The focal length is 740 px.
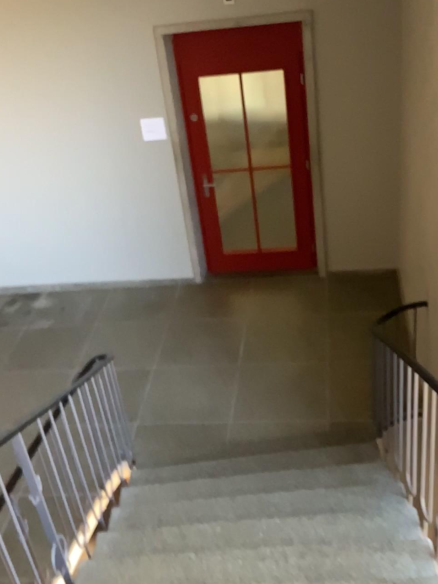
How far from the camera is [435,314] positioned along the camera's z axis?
12.8 feet

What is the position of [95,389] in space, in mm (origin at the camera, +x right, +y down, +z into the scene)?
(-708, 562, 4276)

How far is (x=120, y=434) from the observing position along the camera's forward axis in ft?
14.6

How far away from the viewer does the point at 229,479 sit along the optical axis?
4.35 m

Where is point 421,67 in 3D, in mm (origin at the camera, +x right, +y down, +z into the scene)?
(1281, -1420, 4588)

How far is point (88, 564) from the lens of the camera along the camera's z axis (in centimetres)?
340

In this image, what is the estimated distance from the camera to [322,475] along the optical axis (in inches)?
167

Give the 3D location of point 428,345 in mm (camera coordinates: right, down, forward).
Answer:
(1191, 303, 4169)

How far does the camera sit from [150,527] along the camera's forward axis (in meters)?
3.79

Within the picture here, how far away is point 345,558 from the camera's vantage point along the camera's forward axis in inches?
127

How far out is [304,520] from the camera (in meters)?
3.67

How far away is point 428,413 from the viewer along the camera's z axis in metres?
3.74
